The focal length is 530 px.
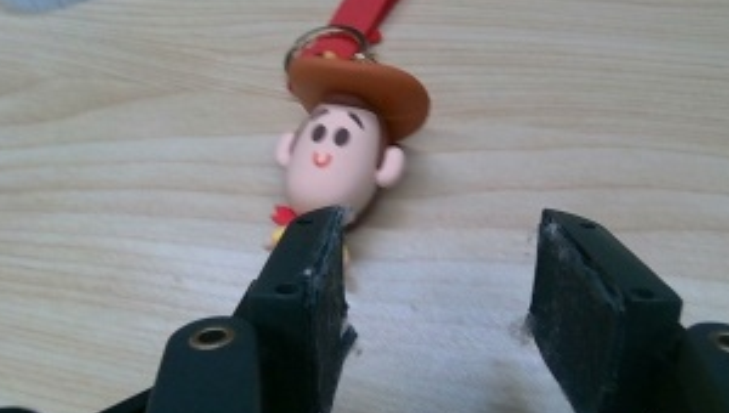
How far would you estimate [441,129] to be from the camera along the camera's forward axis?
0.170 m

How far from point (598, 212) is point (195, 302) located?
0.113 metres

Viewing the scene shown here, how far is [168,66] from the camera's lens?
0.202 m

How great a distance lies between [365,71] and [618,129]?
3.28 inches

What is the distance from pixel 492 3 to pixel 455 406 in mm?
157

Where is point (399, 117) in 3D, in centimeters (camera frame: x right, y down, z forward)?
(1.0, -2.5, 15.1)

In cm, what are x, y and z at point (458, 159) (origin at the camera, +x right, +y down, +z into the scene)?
(2.9, -1.4, 16.2)

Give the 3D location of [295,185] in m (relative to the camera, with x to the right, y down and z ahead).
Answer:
(-0.018, -0.005, 0.138)

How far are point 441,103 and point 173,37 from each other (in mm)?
110

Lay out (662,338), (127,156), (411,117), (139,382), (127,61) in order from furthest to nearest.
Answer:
(127,61) → (127,156) → (411,117) → (139,382) → (662,338)

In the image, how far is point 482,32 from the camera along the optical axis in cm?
19.8

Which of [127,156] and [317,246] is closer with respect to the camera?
[317,246]

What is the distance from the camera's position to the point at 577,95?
0.174 m

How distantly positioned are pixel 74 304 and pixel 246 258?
0.153ft

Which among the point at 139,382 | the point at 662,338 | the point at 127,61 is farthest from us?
the point at 127,61

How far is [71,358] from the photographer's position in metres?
0.135

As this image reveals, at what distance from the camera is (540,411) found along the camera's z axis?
0.376 feet

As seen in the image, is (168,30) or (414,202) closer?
(414,202)

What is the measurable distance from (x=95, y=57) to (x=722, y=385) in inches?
8.74

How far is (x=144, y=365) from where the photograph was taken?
0.431ft

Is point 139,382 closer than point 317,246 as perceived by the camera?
No

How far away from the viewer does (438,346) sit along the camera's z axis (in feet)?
0.415

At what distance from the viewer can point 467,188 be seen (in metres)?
0.154
